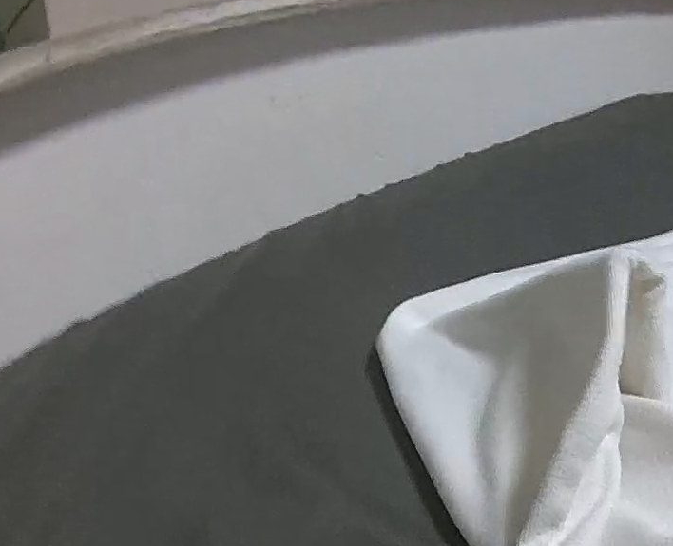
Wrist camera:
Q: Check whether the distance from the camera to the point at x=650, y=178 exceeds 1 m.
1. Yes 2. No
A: 2. No
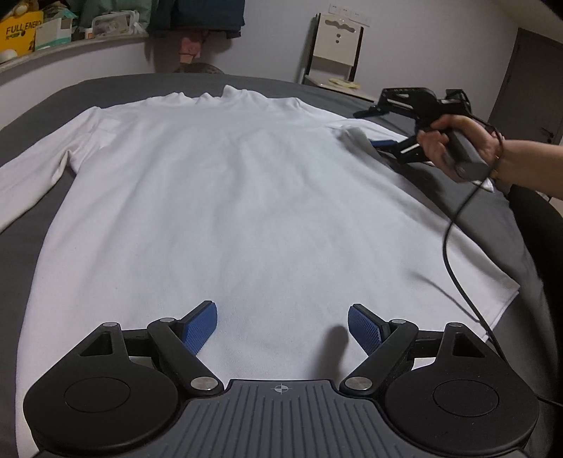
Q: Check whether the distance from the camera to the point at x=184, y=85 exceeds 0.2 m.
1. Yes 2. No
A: 1. Yes
